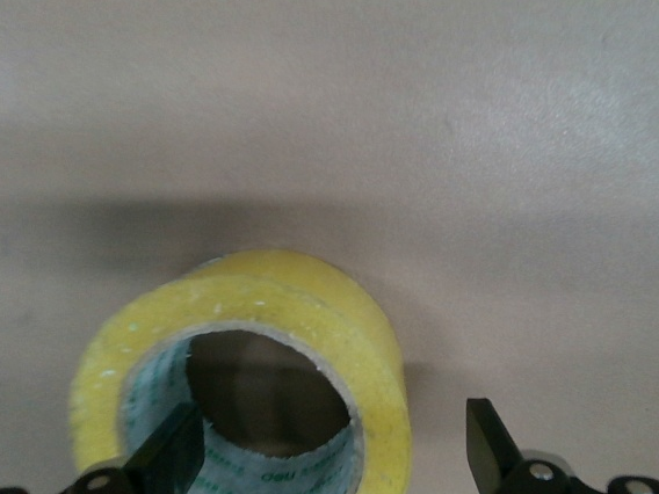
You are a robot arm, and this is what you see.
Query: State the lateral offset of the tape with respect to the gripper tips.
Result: Left 1.2 centimeters.
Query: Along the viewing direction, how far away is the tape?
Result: About 13.3 centimeters.
